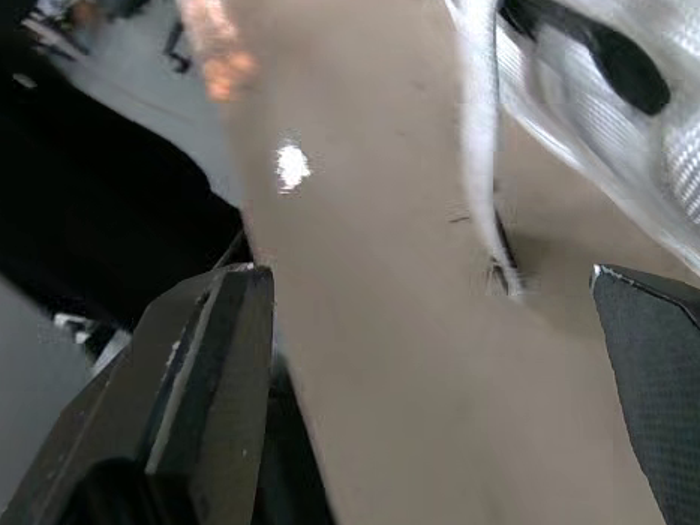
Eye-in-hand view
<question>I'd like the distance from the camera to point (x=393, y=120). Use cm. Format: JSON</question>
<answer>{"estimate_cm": 20.1}</answer>
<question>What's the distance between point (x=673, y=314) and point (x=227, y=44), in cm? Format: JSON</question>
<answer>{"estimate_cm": 26.4}</answer>
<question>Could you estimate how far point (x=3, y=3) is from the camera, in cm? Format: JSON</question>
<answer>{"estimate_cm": 26.7}</answer>
